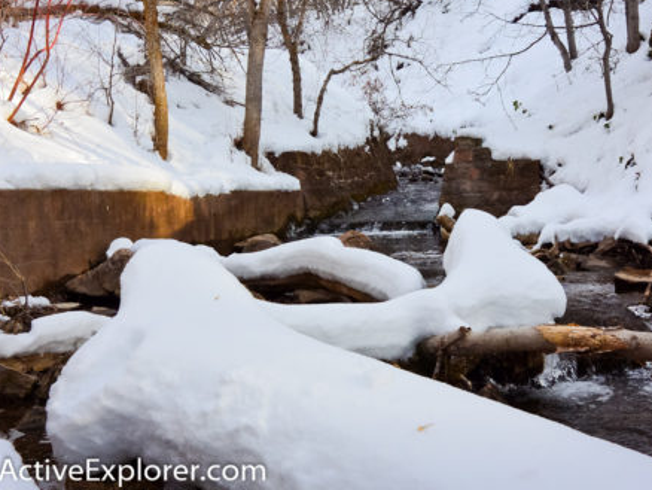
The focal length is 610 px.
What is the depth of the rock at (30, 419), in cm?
325.8
